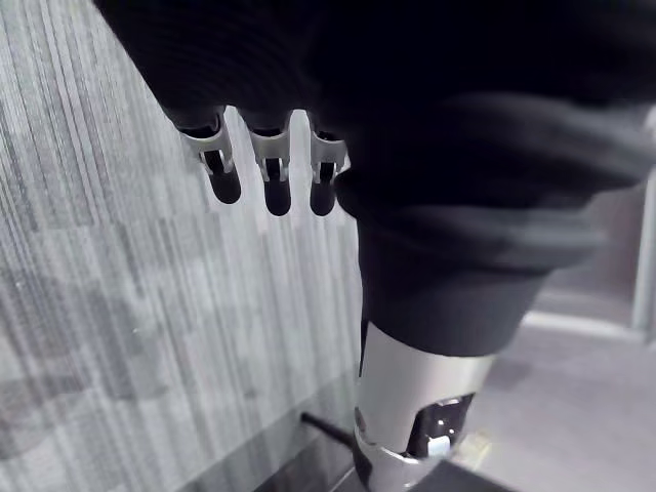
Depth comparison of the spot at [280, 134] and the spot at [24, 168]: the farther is the spot at [24, 168].
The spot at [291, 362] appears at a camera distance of 32.6 inches.
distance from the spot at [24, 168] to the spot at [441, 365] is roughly 24.4 inches
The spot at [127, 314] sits 21.6 inches from the camera.
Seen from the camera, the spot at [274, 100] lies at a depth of 2.8 inches.
